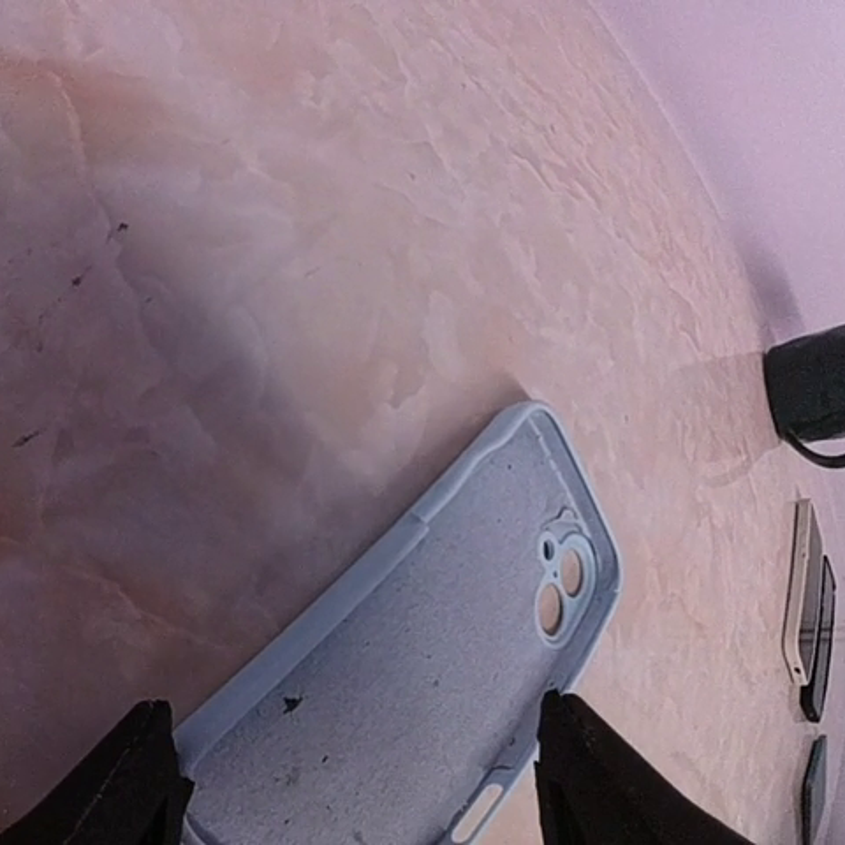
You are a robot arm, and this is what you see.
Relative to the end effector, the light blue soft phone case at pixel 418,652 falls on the right.
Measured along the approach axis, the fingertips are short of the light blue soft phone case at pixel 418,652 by forty-one millimetres.
